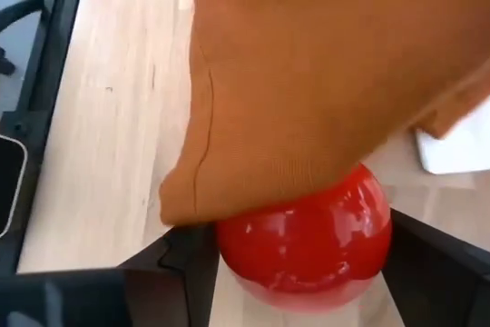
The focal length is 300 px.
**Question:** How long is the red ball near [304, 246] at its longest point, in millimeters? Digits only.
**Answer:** 45

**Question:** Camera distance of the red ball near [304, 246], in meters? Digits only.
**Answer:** 0.073

